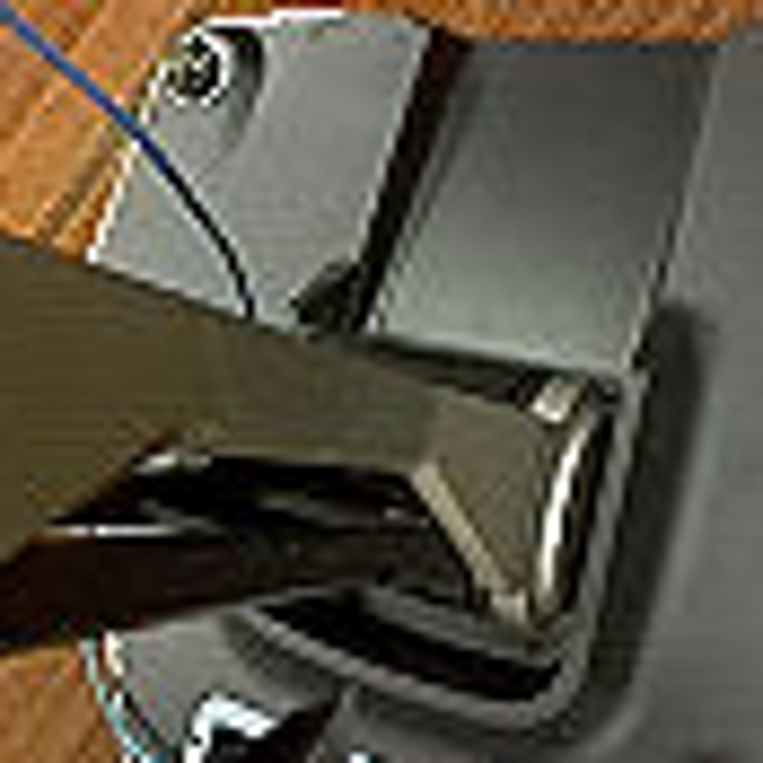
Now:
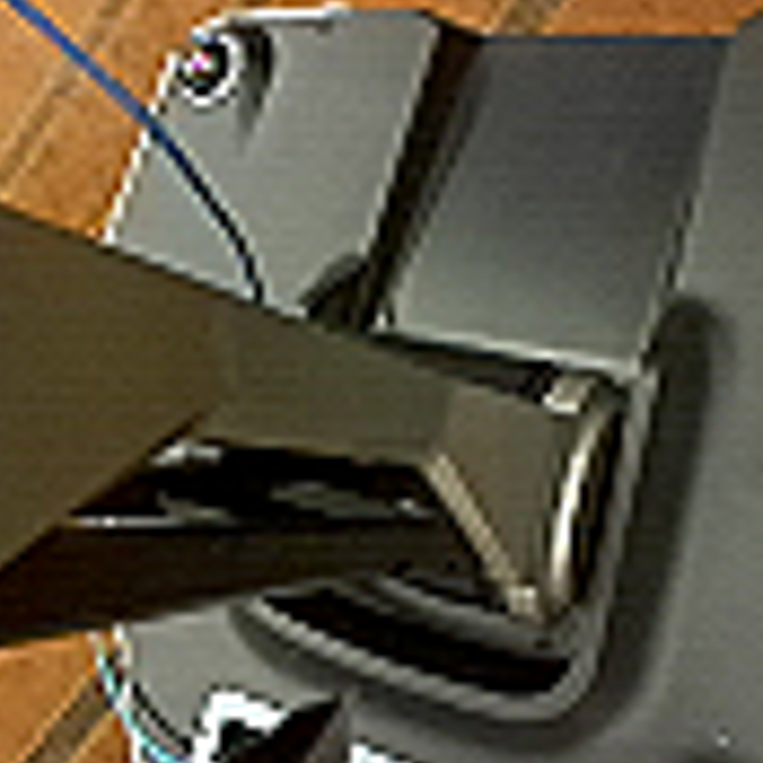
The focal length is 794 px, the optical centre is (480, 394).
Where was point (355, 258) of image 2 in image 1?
[345, 264]
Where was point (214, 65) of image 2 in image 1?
[205, 70]
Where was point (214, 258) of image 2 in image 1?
[206, 273]
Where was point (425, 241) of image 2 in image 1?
[417, 246]
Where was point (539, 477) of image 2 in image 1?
[527, 486]
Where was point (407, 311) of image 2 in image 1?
[398, 313]
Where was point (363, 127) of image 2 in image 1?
[354, 132]
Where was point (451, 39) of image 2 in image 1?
[443, 45]
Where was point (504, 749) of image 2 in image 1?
[494, 758]
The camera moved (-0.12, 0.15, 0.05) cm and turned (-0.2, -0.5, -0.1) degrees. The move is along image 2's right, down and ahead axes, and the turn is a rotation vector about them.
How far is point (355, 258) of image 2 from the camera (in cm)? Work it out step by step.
In image 1: (345, 264)
Lens distortion: small
Corrected for the turn = (345, 264) rotated by (0.2, 0.5, 0.1) degrees = (352, 261)
Disparity in x = 352 − 355 = -3 px, too small to triangulate
Depth ≈ 48.8 cm
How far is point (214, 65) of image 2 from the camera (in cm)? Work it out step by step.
In image 1: (205, 70)
Lens distortion: small
Corrected for the turn = (205, 70) rotated by (0.2, 0.5, 0.1) degrees = (213, 67)
Disparity in y = 67 − 65 = 2 px, too small to triangulate
Depth ≈ 55.8 cm
